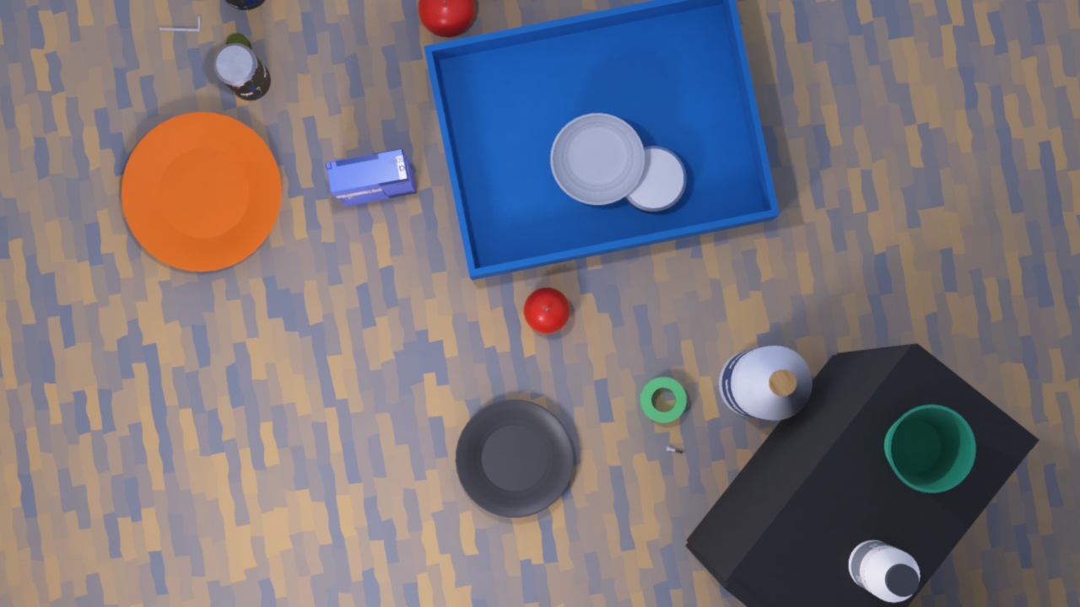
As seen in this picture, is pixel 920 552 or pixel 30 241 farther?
pixel 30 241

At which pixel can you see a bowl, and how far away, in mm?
(597, 158), 2421 mm

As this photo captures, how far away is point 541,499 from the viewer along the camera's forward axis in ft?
7.966

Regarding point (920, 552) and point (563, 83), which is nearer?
point (920, 552)

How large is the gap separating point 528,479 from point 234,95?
24.86 inches

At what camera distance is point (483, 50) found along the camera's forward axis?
245.7 centimetres

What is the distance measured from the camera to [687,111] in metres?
2.463

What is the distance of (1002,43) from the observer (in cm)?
246.9

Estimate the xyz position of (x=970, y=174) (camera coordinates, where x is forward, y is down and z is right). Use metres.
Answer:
(2.462, -0.169, 0.563)

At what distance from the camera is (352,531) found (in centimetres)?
244.1

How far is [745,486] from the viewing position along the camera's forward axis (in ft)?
7.546

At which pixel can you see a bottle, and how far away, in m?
(884, 571), 1.785 m

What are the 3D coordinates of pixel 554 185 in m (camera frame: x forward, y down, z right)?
(2.459, -0.155, 0.019)

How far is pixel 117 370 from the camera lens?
8.042ft

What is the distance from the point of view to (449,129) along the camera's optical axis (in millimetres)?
2462

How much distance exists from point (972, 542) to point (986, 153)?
1.662 ft

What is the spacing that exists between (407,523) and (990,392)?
77.6 cm

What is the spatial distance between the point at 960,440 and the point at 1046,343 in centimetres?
63.9
